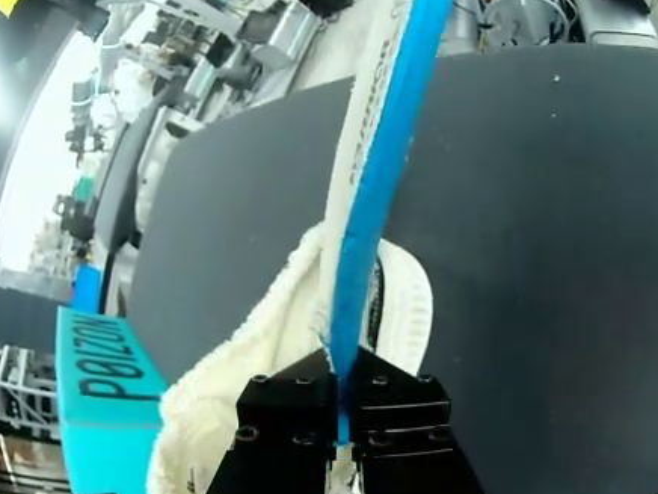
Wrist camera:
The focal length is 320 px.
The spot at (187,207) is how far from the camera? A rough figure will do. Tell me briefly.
About 43 cm from the camera.
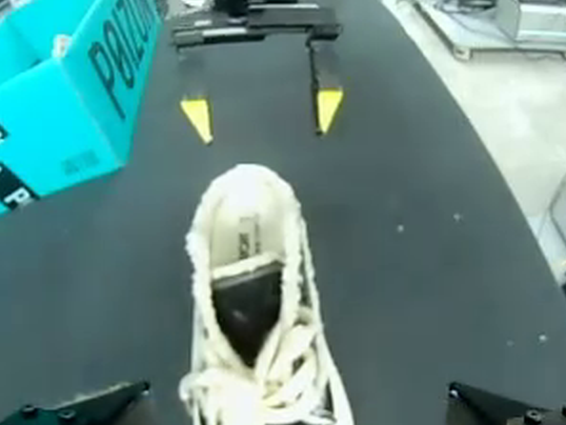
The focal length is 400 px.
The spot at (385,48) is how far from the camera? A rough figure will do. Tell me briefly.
About 50 cm from the camera.
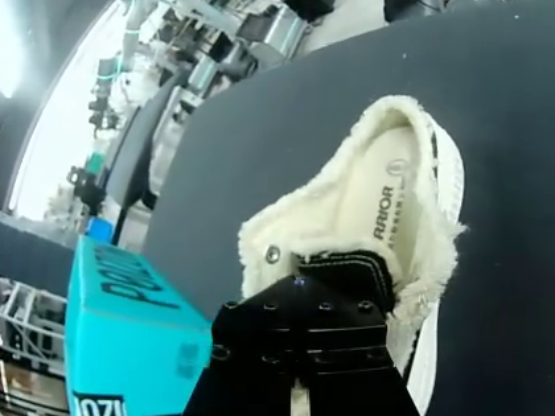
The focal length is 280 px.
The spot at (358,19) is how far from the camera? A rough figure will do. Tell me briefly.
About 148 cm from the camera.
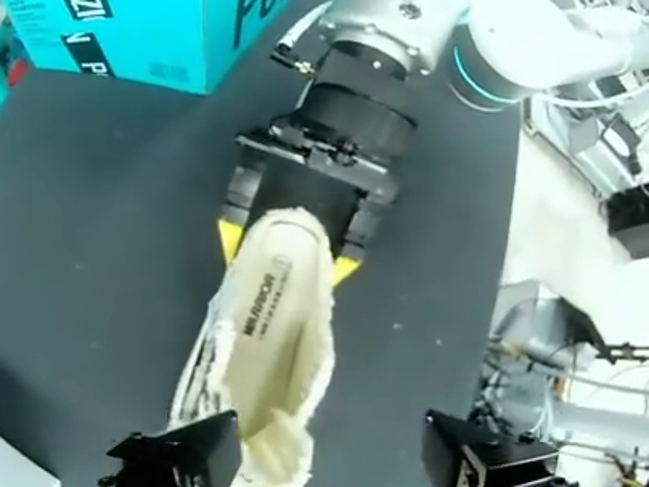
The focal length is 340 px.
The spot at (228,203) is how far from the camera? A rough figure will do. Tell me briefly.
About 25 cm from the camera.
